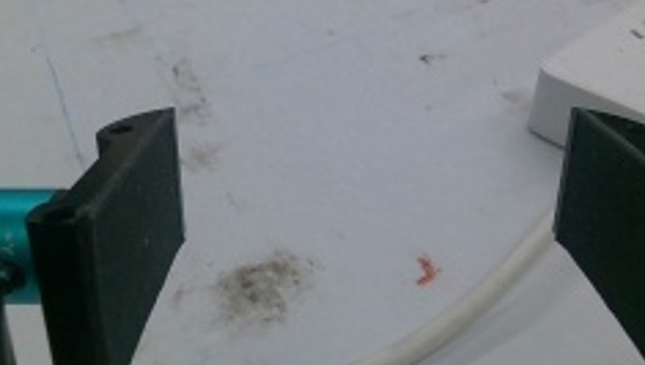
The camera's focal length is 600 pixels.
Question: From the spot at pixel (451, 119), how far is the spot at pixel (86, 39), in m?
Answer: 0.216 meters.

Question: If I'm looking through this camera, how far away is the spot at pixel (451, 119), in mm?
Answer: 260 millimeters.

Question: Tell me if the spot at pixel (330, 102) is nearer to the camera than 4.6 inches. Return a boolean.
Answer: False

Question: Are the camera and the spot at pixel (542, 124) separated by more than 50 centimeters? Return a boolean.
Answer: False

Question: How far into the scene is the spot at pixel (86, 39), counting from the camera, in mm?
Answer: 339 millimeters.

